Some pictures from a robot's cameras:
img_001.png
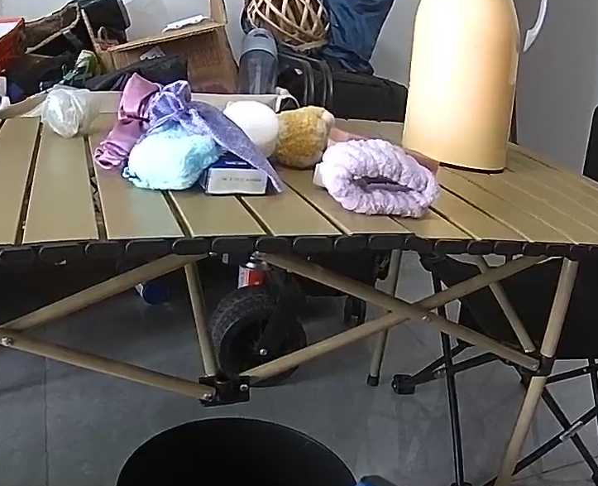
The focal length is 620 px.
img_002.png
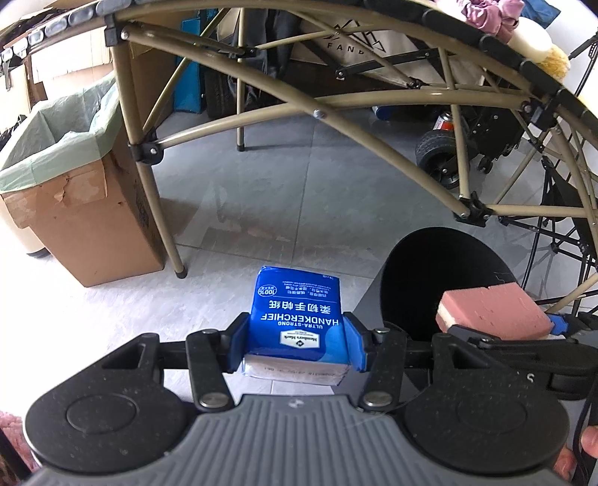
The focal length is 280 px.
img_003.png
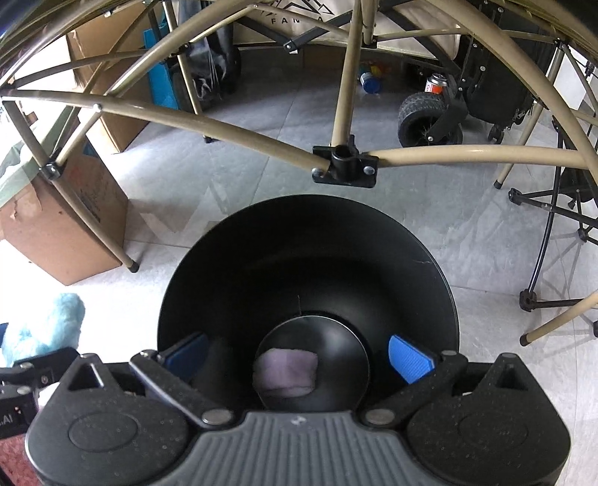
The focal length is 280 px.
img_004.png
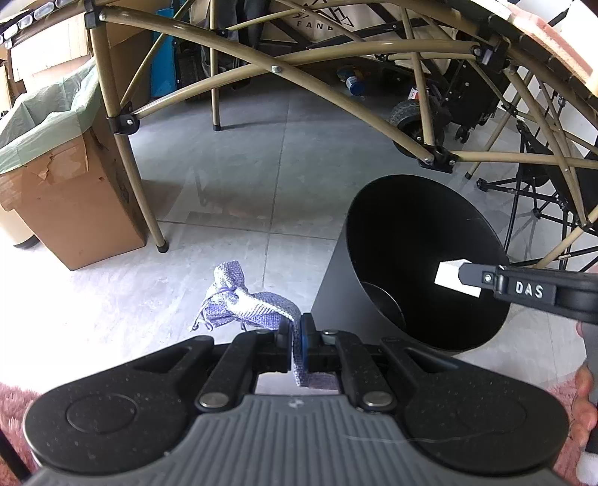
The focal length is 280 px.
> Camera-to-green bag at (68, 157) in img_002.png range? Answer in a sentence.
The distance from the camera to the green bag at (68, 157) in img_002.png is 24.8 cm.
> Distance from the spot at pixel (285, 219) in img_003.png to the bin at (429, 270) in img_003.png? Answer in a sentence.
In the real scene, the bin at (429, 270) in img_003.png and the spot at pixel (285, 219) in img_003.png are separated by 13.1 cm, point to point.
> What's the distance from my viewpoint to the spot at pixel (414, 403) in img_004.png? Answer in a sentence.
The range from the camera to the spot at pixel (414, 403) in img_004.png is 5.5 cm.
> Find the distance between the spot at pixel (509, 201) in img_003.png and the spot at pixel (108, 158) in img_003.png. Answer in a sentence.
The direct distance between the spot at pixel (509, 201) in img_003.png and the spot at pixel (108, 158) in img_003.png works out to 126.4 cm.
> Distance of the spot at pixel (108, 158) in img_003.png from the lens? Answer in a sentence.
Relative to the camera, the spot at pixel (108, 158) in img_003.png sits at a depth of 74.5 cm.
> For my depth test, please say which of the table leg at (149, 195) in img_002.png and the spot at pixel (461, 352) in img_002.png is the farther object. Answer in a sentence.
When the table leg at (149, 195) in img_002.png and the spot at pixel (461, 352) in img_002.png are compared by camera distance, the farther is the table leg at (149, 195) in img_002.png.
